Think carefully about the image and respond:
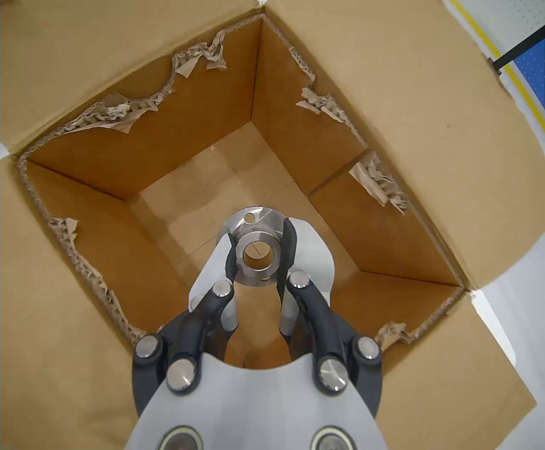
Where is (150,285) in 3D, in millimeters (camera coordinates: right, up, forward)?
(-120, -63, 203)

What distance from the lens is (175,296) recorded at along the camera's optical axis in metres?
0.234

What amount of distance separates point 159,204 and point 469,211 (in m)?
0.349

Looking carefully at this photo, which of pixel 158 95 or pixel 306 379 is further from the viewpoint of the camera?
pixel 158 95

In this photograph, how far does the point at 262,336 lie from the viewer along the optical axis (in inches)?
11.54

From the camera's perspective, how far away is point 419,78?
161mm

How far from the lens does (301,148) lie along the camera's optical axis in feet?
0.828

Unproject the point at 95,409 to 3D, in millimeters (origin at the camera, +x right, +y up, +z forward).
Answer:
(-115, -123, 122)

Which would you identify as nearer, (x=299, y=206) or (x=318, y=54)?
(x=318, y=54)

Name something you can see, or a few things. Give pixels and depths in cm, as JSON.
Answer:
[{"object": "round metal flange", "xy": [255, 232], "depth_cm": 11.9}]

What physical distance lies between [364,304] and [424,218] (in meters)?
0.131

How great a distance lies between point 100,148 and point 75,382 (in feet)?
0.598

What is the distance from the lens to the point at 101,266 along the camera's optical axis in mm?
154

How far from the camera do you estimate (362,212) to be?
0.761ft

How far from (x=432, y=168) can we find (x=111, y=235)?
0.965 ft

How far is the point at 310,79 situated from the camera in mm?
173

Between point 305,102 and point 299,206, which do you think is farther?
point 299,206

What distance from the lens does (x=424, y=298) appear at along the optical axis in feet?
0.637
